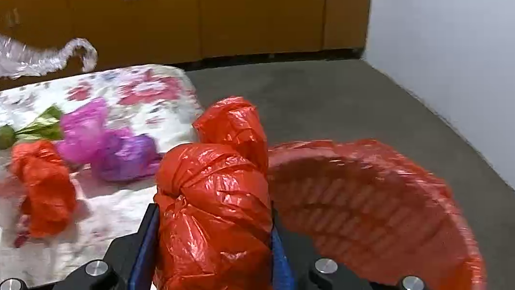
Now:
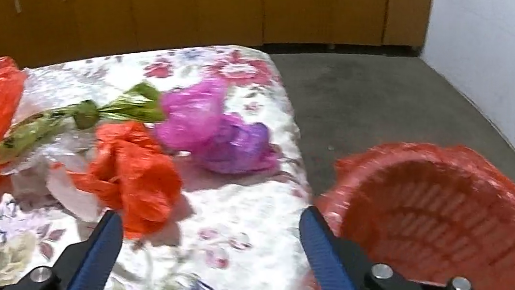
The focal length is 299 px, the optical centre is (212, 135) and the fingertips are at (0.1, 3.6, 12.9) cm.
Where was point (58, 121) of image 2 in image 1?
out of view
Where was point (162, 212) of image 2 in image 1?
[59, 213]
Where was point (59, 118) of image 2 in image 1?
out of view
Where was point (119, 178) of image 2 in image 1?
[26, 187]
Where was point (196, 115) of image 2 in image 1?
[84, 132]
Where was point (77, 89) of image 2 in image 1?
[1, 115]
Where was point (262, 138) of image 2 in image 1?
[146, 148]
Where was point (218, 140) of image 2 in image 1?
[106, 152]
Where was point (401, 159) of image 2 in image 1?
[293, 157]
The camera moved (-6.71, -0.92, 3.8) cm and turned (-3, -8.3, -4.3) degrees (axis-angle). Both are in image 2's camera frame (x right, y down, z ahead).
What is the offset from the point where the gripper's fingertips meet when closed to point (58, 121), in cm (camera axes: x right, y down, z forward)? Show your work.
Match in image 1: out of view, so can't triangulate
Estimated depth ≈ 24.3 cm
Right of the camera ≈ -13.8 cm
Down from the camera ≈ -1.3 cm
Offset = (right, down, depth) - fingertips = (-13.8, -1.3, 24.3) - (0.1, 3.6, 12.9) = (-13.9, -4.9, 11.4) cm
Between the fingers? no
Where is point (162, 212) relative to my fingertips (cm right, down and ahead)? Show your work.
Match in image 1: (59, 213)
Lens distortion: too large to triangulate
Estimated depth ≈ 20.8 cm
Right of the camera ≈ -3.6 cm
Down from the camera ≈ 5.5 cm
Offset = (right, down, depth) - fingertips = (-3.6, 5.5, 20.8) - (0.1, 3.6, 12.9) = (-3.7, 1.9, 7.9) cm
Between the fingers? no
